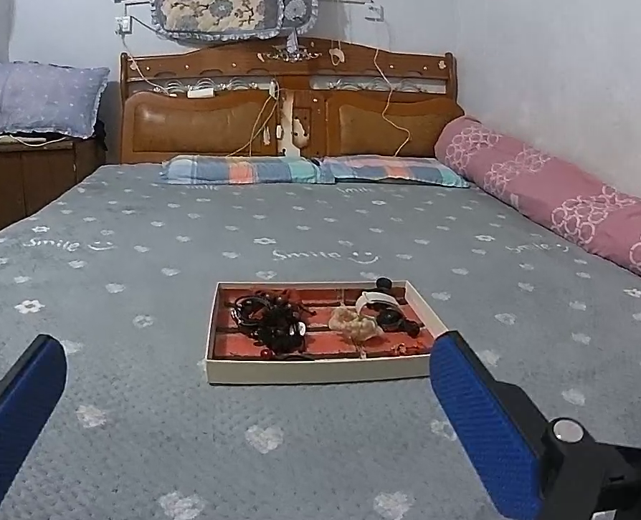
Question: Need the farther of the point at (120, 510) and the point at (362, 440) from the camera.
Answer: point at (362, 440)

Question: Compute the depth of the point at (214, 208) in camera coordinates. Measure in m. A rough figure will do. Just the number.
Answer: 1.3

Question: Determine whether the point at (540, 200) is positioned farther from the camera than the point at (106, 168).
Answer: no

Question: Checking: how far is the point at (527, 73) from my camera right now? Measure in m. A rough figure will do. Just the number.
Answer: 1.6

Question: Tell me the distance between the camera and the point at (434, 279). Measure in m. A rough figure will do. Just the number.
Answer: 0.9

